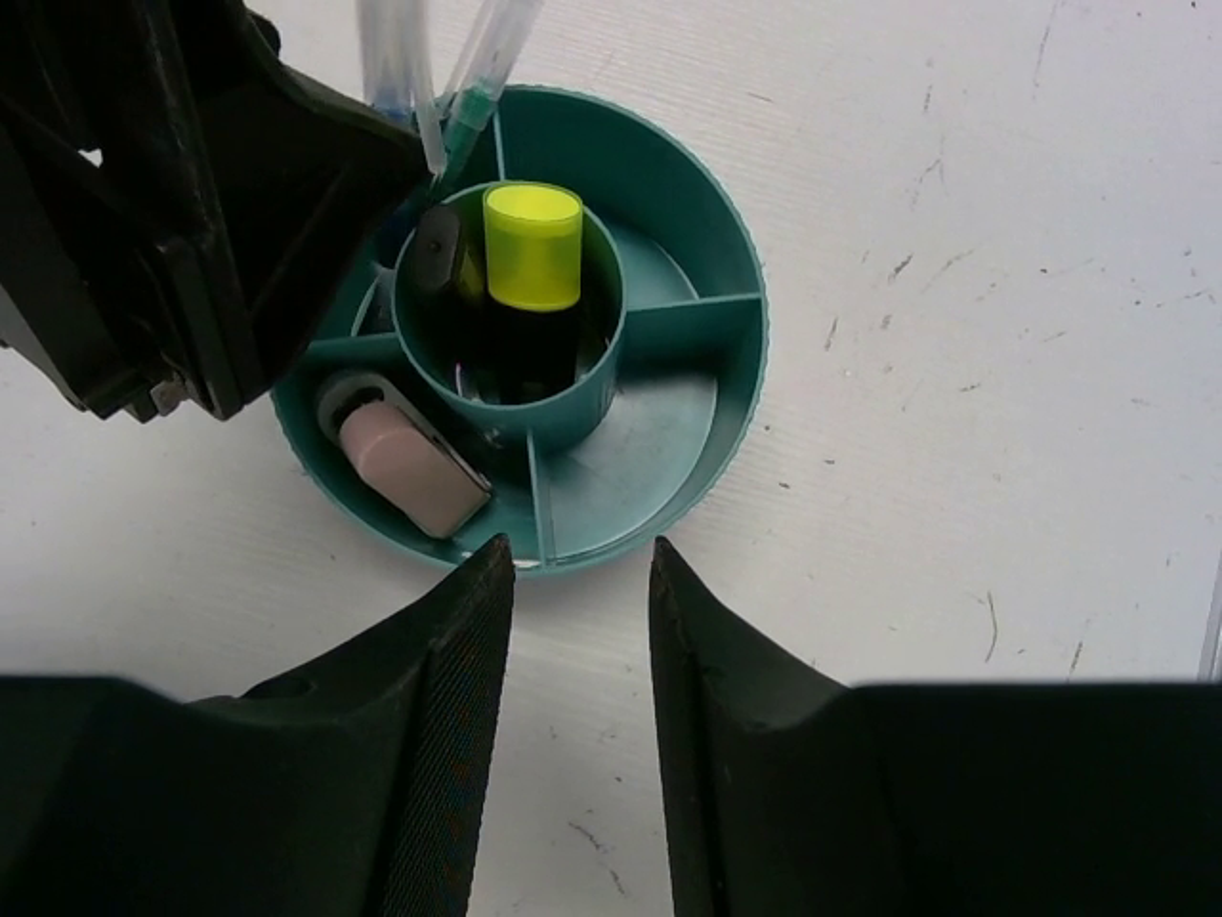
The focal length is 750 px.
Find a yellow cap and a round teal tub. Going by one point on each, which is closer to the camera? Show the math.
Yellow cap: at (531, 220), depth ≈ 18.8 cm
Round teal tub: at (673, 390), depth ≈ 28.8 cm
Depths: 18.8 < 28.8
Closer: yellow cap
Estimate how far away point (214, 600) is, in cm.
29.6
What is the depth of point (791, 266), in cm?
32.2
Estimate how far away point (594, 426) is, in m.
0.281
